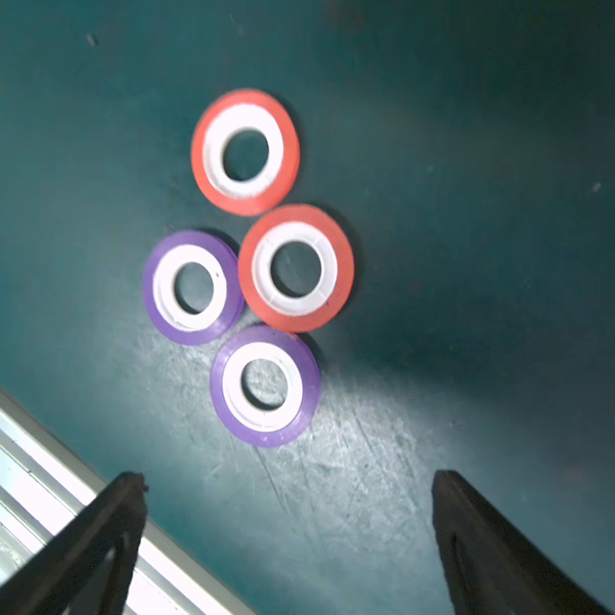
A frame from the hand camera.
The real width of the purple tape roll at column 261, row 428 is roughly 2.1 inches.
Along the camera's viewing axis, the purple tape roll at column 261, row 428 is 6.6 inches out.
